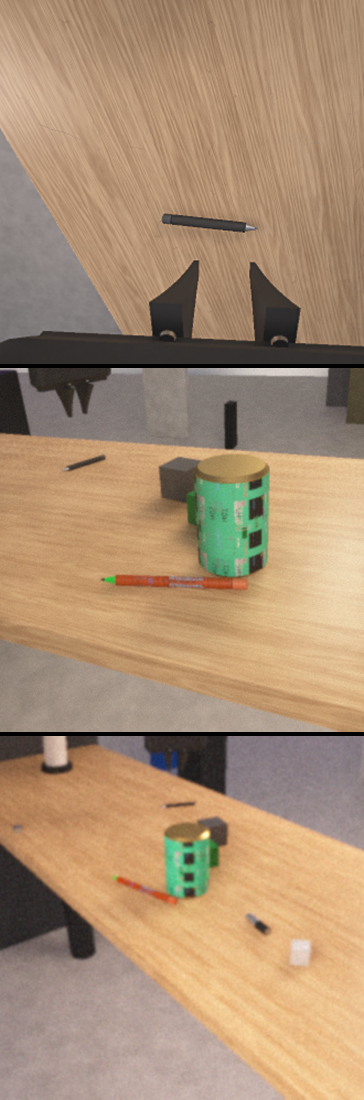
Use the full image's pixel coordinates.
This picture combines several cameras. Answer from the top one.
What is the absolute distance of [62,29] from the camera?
0.609ft

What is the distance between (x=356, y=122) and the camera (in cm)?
16.8

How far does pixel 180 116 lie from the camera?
7.46 inches

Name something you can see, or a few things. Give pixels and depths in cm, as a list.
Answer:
- pen (206,223): 20.4 cm

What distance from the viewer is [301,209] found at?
0.641 ft

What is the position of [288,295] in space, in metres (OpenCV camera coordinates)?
(0.111, 0.117, 0.224)

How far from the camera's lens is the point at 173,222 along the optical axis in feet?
0.682

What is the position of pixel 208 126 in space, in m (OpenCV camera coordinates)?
(0.023, -0.043, 0.188)

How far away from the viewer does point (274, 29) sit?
161 mm

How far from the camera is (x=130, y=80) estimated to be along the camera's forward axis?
0.616ft

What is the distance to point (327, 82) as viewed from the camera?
0.164 metres
